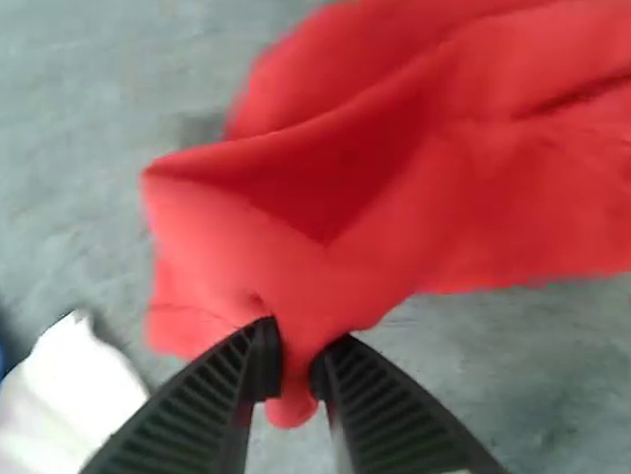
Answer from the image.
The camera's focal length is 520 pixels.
[request] What distance separates the spot at pixel (x=401, y=380) from the camera? No need to be exact.
[reply] Around 107 mm.
[request] Find the distance between the spot at pixel (x=16, y=92) and the spot at pixel (x=401, y=380). No need to be exact.
[reply] Estimated: 289 mm.
[request] How far does the camera sit from the spot at pixel (x=546, y=322)? No need to be exact.
[reply] Depth: 248 mm.
[request] which one closer to camera, the spot at pixel (x=16, y=92) or the spot at pixel (x=302, y=173)?
[reply] It looks like the spot at pixel (x=302, y=173) is nearer.
[request] Measure how far the spot at pixel (x=546, y=322) and the spot at pixel (x=520, y=363) are from each other. No need to be exact.
[reply] It's about 23 mm.
[request] Tell me the distance between the camera and the spot at pixel (x=520, y=363). No need to be exact.
[reply] Approximately 251 mm.
